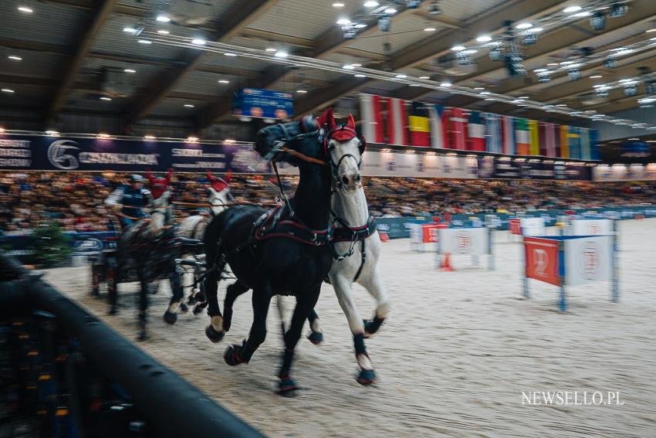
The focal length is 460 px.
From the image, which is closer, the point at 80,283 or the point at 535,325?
the point at 535,325

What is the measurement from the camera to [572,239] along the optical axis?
6.40m

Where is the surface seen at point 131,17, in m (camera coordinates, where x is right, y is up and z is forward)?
(-6.54, 6.71, 15.16)

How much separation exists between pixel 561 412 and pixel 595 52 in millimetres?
23843

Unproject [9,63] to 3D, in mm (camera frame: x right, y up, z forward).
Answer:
(-12813, 6244, 18328)

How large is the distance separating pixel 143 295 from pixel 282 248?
118 inches

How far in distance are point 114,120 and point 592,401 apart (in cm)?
2554

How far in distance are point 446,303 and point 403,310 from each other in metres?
0.84

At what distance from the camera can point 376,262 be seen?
4203 mm

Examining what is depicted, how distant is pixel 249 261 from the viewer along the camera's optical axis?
155 inches

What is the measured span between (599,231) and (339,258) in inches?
441

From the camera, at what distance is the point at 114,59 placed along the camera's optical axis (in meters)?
18.3

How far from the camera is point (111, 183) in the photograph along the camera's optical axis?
2041 centimetres

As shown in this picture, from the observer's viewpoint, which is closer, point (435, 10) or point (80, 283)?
point (80, 283)

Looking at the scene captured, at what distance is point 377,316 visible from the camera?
14.2 feet

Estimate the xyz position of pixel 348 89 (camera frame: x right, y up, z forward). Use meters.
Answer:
(1.02, 6.41, 22.66)

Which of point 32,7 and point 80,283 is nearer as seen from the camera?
point 80,283

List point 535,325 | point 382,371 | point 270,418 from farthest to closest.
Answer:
1. point 535,325
2. point 382,371
3. point 270,418

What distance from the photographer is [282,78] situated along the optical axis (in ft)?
70.3

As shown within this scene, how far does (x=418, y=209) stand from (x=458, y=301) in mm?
20606

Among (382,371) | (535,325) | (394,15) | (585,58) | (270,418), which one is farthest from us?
(585,58)

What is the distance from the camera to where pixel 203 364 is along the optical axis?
4.52m

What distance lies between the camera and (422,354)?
466cm
